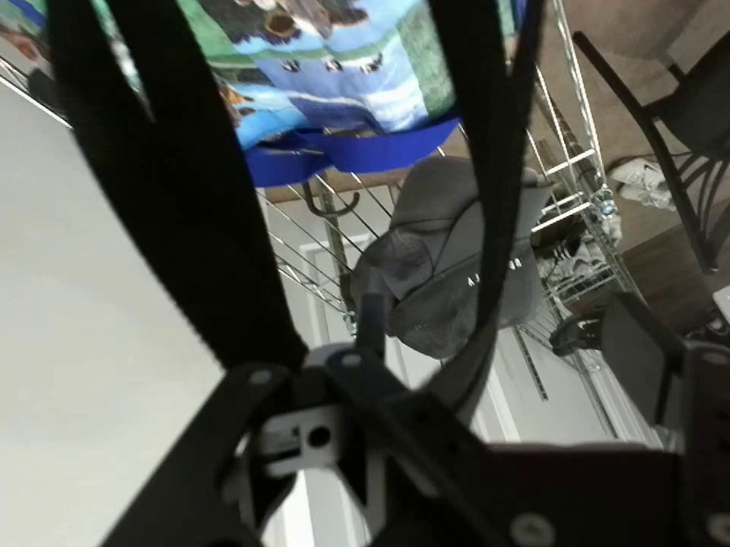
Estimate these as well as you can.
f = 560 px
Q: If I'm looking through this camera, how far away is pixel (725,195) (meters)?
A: approximately 1.224 m
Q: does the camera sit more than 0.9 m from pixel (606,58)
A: yes
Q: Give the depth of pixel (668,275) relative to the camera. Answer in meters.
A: approximately 3.256 m
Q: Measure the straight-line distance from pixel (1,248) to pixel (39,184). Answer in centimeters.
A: approximately 10.3 cm
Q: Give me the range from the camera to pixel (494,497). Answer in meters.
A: approximately 0.074 m
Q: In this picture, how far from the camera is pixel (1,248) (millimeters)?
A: approximately 632 mm
